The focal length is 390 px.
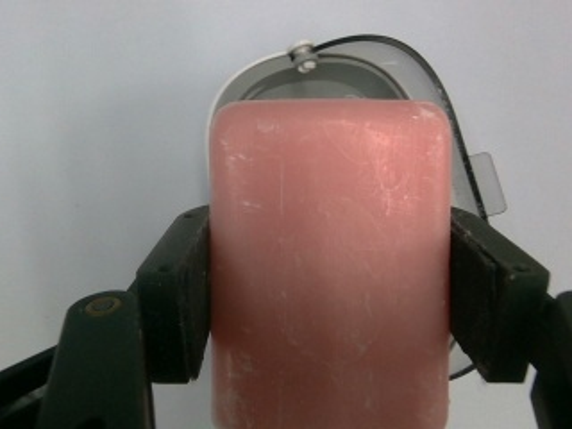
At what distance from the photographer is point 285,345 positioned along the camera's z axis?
0.080m

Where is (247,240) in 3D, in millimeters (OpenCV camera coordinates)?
(-8, 5, 80)

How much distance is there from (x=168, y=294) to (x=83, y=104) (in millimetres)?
147

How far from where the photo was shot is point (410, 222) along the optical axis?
0.078 meters

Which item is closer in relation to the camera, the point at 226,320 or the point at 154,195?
the point at 226,320

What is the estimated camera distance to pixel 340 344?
7.9 centimetres

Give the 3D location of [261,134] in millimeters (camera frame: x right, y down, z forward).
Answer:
(-5, -16, 79)

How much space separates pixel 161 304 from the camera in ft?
0.222

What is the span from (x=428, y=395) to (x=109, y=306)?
6.5 centimetres

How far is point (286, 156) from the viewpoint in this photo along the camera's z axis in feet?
0.256

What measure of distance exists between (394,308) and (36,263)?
163mm

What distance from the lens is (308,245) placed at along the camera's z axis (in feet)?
0.257

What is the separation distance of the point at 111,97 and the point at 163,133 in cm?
2.9

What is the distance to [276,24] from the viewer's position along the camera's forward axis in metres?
0.184

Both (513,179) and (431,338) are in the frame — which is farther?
(513,179)

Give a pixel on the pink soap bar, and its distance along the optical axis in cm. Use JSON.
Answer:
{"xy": [329, 269], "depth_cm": 7.8}

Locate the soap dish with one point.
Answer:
[453,134]

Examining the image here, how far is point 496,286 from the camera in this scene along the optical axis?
70 millimetres
